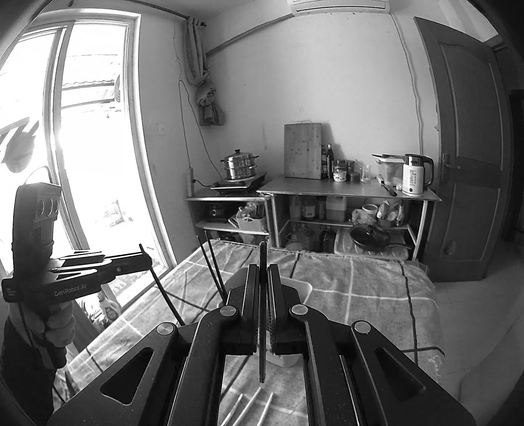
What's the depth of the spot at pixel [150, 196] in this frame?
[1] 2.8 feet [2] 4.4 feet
[2] 4.4 feet
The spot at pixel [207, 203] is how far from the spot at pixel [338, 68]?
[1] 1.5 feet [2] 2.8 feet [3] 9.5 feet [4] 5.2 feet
[4] 5.2 feet
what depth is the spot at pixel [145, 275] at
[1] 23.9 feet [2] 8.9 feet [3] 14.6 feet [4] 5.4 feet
[4] 5.4 feet
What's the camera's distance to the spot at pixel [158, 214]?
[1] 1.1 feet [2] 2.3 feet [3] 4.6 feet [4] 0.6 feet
[3] 4.6 feet
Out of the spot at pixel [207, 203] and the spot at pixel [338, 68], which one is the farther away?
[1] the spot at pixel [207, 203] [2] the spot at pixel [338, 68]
[1] the spot at pixel [207, 203]
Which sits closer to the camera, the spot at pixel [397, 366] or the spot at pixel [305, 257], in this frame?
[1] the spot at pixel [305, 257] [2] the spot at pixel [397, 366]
[2] the spot at pixel [397, 366]
